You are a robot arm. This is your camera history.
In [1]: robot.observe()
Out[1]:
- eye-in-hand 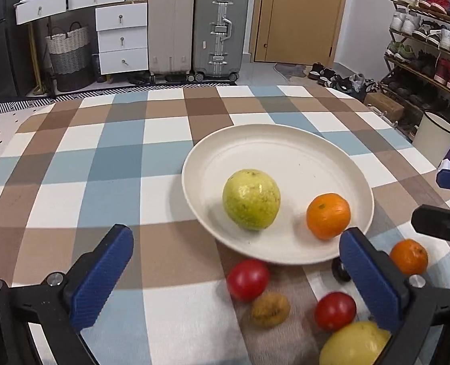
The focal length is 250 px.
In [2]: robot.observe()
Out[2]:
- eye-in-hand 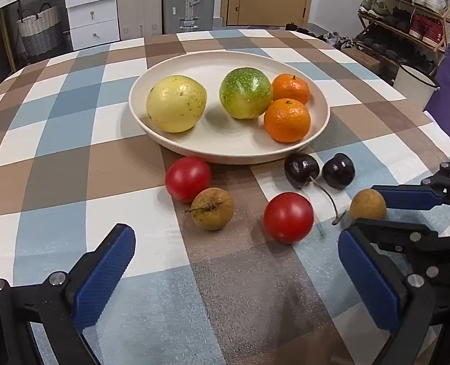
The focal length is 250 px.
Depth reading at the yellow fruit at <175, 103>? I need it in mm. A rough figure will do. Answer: 212
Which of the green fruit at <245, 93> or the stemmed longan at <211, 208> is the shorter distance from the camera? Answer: stemmed longan
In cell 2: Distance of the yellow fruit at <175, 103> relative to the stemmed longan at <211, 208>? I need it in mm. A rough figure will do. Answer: 106
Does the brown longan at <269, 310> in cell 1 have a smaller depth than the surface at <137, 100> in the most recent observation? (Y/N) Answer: Y
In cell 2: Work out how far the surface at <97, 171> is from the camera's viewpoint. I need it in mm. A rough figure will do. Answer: 215
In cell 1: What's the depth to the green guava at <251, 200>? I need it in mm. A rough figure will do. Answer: 229
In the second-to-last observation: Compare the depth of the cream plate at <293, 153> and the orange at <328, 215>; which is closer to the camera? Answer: orange
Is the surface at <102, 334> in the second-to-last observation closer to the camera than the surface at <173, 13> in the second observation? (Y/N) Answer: Y
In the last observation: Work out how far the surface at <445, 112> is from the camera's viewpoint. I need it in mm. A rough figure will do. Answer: 1025
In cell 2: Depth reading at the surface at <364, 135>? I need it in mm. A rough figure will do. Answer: 275
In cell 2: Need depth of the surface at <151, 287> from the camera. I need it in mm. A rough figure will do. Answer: 152
